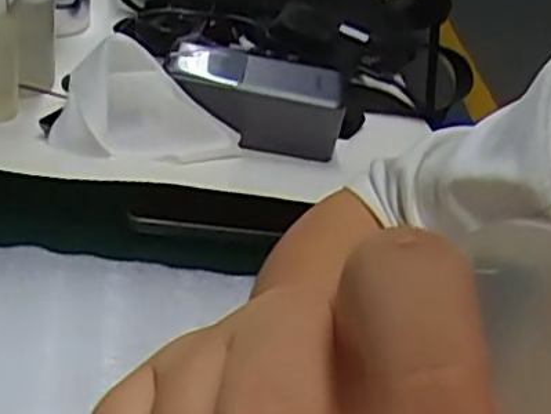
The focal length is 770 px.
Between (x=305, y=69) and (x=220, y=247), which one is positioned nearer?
(x=220, y=247)

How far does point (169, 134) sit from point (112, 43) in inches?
2.66

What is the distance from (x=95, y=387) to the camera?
361 millimetres

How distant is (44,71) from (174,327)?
293 mm

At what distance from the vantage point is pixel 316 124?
55.2cm

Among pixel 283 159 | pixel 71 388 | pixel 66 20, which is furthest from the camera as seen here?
pixel 66 20

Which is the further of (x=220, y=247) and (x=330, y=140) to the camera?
(x=330, y=140)

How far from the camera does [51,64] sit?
23.87 inches

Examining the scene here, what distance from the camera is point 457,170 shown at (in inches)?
12.55

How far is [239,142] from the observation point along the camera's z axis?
1.823 feet

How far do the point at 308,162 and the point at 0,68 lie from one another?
235 mm

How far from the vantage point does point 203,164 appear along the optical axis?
502mm

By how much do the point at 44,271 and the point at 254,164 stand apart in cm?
18.5

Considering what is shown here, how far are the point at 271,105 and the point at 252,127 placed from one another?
0.02 metres

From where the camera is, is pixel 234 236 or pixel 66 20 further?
pixel 66 20

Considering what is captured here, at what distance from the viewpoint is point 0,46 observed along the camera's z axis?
530mm

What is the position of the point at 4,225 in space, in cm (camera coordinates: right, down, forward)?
(-15.3, 1.0, 43.0)

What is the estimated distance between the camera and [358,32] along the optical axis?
666 mm

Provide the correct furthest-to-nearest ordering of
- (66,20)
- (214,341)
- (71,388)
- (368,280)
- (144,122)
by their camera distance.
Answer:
(66,20)
(144,122)
(71,388)
(214,341)
(368,280)

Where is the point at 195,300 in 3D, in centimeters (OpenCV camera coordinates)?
(-4.4, 5.1, 42.1)

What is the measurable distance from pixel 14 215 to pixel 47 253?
1.52 inches

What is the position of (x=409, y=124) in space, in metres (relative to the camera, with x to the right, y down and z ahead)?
(0.111, -0.068, 0.643)

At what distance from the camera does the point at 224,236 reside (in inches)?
18.64
